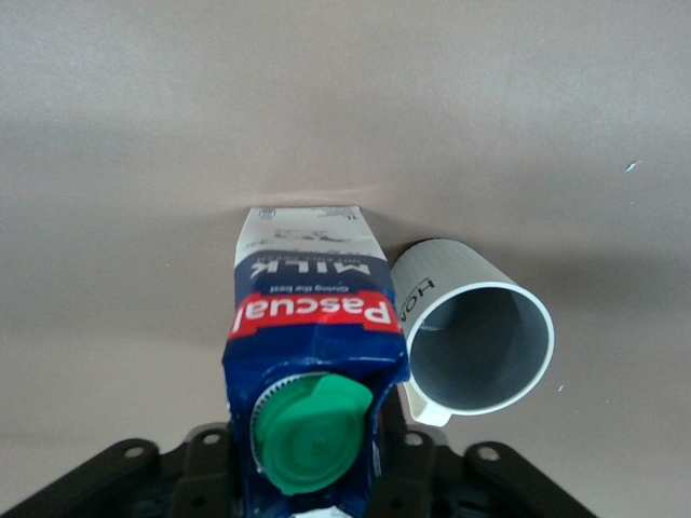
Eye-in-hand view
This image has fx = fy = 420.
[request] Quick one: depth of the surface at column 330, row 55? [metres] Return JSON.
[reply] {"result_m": 0.259}
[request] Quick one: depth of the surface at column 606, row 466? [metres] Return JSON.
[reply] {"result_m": 0.378}
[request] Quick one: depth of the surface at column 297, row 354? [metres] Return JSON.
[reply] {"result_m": 0.110}
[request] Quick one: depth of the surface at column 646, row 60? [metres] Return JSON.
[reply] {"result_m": 0.269}
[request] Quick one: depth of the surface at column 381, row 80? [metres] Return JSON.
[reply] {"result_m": 0.265}
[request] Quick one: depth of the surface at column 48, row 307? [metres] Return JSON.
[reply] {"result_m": 0.303}
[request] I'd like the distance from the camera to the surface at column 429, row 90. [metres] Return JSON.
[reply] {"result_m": 0.268}
